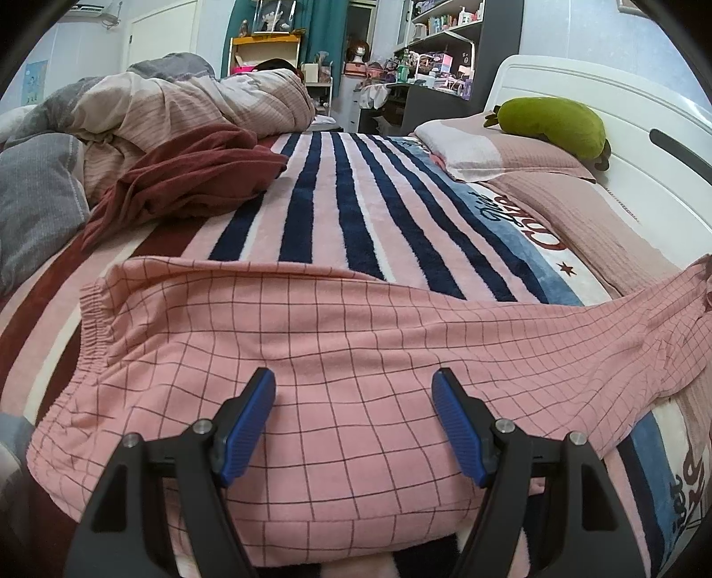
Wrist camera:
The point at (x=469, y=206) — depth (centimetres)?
~43.9 centimetres
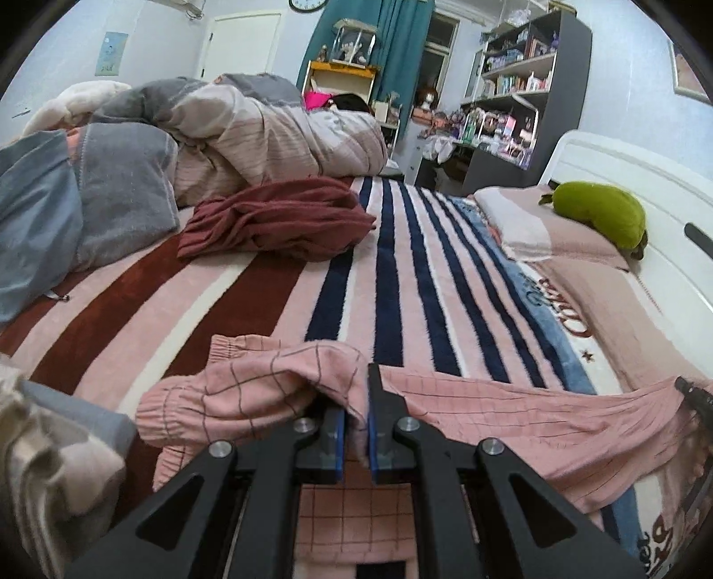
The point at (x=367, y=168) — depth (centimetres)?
~90.5 centimetres
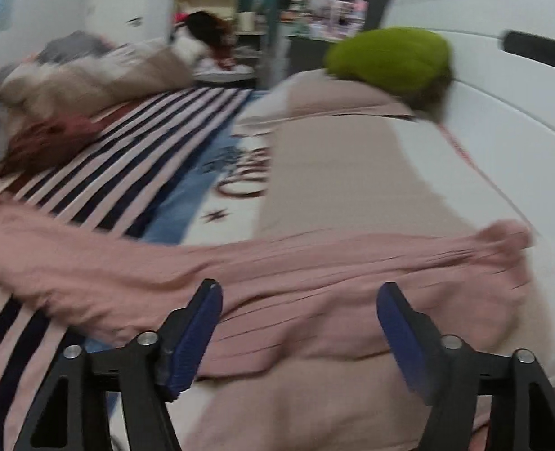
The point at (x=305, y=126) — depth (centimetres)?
~55.3 centimetres
